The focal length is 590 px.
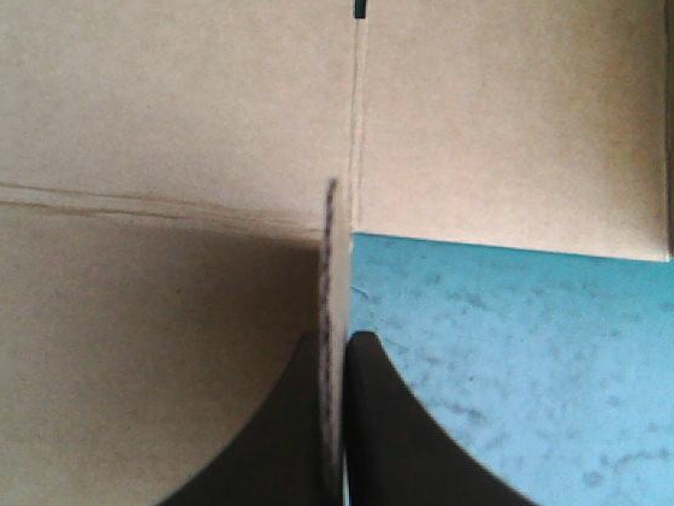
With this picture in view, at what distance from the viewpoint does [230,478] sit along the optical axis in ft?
0.236

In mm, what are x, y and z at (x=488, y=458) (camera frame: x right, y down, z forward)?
(46, 62, 186)

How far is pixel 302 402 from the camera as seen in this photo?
0.298 feet

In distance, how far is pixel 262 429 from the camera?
8.4cm

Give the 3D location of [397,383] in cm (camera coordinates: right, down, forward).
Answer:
(1.0, 2.1, 9.7)

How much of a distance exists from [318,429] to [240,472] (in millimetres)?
15

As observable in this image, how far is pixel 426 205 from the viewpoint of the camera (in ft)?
0.602

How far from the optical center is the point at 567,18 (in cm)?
20.5

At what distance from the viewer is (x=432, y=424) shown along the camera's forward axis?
86mm

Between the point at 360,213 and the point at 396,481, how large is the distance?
11.0 cm

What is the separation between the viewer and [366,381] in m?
0.097

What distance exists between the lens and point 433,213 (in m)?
0.184

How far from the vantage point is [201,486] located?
7.0 centimetres

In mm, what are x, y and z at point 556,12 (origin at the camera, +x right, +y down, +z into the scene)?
(76, -83, 203)
